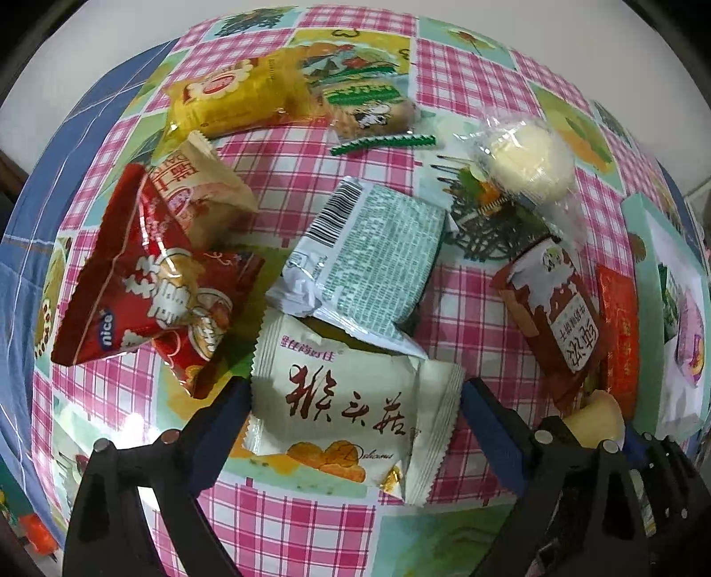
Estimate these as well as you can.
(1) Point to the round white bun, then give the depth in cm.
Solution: (525, 160), 10.8 cm
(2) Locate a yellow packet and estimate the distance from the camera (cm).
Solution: (235, 95), 11.2 cm
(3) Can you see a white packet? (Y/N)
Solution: Y
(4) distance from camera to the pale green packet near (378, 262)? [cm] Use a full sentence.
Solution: The camera's distance to the pale green packet near (378, 262) comes out to 10.1 cm.
